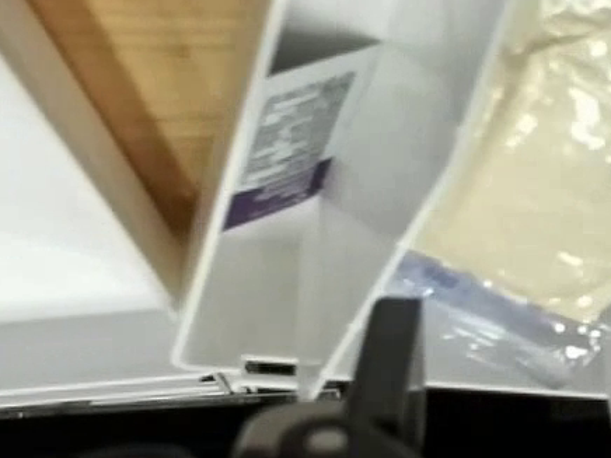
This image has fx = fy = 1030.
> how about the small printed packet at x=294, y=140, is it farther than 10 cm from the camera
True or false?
true
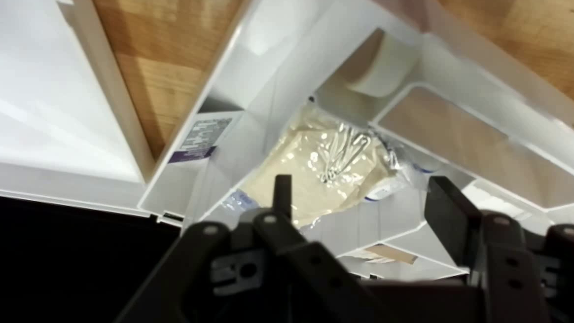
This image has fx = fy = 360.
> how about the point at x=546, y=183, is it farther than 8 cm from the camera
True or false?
true
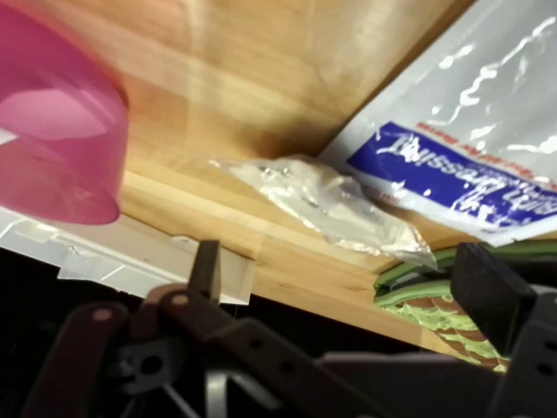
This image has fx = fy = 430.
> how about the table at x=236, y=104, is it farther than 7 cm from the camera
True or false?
true
